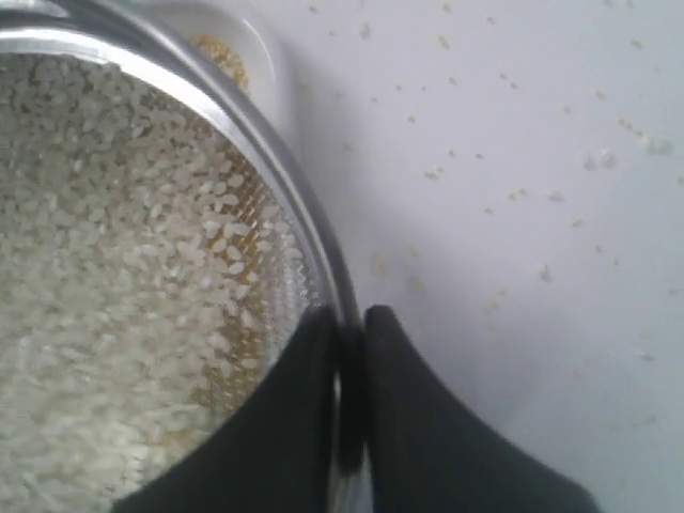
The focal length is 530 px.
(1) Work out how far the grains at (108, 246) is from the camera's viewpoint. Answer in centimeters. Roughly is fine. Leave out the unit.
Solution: 15
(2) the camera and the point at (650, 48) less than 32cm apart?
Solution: yes
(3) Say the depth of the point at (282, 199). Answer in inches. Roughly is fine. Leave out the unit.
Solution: 6
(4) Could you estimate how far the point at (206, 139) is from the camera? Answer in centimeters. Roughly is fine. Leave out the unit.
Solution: 14
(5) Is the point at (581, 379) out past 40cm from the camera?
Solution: no
